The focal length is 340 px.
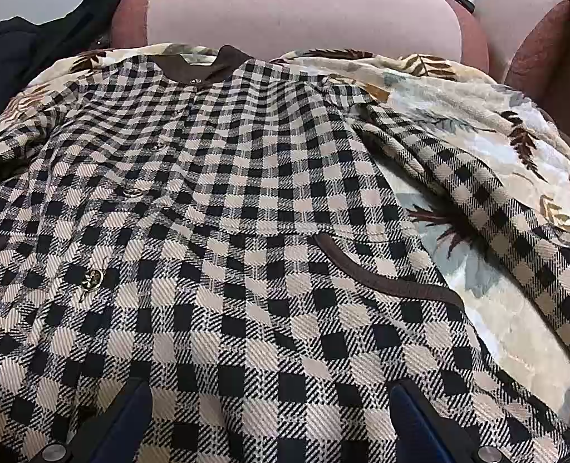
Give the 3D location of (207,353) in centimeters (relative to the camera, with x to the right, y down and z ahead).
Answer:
(-3.4, 5.3, 14.2)

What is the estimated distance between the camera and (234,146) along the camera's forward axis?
1.079 feet

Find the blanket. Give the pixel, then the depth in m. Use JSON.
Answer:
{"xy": [489, 127], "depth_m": 0.445}

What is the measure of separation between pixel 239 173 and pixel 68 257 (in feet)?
0.52

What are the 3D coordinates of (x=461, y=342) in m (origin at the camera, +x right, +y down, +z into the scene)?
(0.098, 0.057, 0.163)

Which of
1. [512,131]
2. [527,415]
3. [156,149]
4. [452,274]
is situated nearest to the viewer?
[527,415]

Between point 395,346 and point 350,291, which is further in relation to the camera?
point 350,291

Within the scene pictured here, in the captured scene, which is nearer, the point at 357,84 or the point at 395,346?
the point at 395,346

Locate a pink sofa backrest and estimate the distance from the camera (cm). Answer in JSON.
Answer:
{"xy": [293, 11], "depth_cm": 56.7}

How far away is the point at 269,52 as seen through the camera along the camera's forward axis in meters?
0.60

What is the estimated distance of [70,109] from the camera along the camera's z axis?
0.37 meters

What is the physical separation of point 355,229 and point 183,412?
0.17m

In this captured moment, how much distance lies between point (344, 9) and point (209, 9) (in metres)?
0.26

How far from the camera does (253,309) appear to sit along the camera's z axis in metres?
0.17

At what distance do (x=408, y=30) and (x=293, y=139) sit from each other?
487 millimetres

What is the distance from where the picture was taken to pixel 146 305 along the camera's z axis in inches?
6.38

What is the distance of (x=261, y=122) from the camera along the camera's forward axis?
35.5 cm

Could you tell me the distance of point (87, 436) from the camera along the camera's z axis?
6.4cm

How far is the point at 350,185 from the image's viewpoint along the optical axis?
0.26 m
